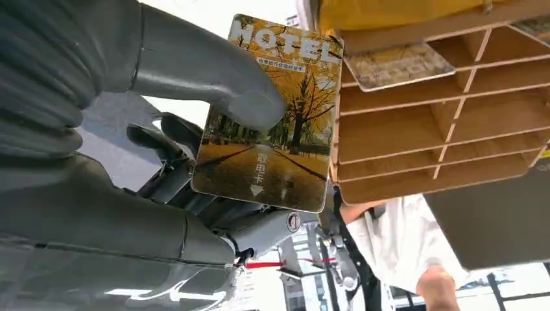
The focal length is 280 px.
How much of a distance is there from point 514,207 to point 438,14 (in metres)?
0.29

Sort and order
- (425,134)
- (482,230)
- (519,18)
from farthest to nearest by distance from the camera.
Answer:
1. (482,230)
2. (425,134)
3. (519,18)

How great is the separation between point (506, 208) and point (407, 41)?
0.29 metres

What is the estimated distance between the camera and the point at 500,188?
0.36 m

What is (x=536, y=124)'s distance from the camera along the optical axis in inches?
10.06

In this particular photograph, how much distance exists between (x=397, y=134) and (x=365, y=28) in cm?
11.2

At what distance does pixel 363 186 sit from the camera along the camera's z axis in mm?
299

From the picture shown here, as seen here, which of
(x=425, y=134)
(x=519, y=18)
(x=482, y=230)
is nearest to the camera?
(x=519, y=18)

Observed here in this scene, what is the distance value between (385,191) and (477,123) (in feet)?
0.35

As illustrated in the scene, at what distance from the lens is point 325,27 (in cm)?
20.4

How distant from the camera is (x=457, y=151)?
278 millimetres

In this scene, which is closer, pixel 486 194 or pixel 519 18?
pixel 519 18

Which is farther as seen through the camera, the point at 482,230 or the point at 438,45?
the point at 482,230

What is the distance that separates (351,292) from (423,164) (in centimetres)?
171.8

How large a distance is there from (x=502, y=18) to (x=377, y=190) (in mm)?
174

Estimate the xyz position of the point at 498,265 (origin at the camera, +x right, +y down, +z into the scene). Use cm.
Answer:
(24.7, 12.0, 30.8)

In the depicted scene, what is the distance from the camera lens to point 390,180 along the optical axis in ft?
0.98

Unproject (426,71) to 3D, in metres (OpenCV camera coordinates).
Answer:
(0.090, -0.052, 0.167)

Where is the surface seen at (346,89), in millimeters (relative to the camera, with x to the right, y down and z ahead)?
(59, -57, 234)

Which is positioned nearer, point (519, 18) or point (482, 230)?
point (519, 18)

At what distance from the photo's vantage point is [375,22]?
0.642ft

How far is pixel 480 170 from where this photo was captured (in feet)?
0.96

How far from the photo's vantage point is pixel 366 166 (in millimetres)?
281
